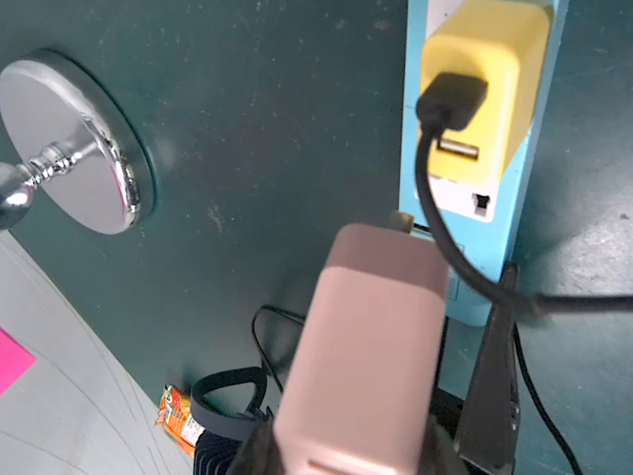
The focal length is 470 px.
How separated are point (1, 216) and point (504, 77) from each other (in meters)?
0.349

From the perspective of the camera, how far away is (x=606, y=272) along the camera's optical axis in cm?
21.0

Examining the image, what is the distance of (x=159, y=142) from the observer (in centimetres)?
33.2

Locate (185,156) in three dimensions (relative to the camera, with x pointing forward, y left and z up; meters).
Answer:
(0.326, 0.089, 0.054)

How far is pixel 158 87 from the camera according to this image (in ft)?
0.989

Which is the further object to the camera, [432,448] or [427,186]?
[427,186]

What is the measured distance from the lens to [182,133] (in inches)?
12.36

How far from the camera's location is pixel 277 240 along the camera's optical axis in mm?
323

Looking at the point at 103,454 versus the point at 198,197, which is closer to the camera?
the point at 198,197

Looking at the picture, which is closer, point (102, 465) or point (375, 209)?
point (375, 209)

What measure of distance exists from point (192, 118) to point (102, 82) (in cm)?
8.4

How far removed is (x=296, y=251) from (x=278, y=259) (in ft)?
0.066

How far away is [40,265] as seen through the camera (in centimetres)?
60.1

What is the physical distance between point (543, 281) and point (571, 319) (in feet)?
0.077

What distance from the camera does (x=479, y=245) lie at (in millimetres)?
196

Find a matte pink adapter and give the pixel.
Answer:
(365,344)

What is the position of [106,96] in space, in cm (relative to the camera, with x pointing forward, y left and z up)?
(33.1, 14.8, 9.4)

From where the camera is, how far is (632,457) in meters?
0.263
